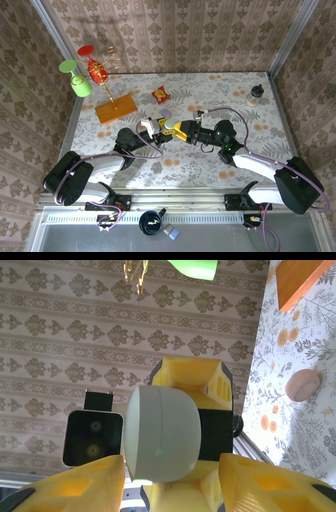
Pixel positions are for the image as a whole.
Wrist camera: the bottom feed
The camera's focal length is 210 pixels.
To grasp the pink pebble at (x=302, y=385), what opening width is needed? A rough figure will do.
2 inches.
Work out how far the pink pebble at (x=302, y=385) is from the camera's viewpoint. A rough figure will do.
13 inches.
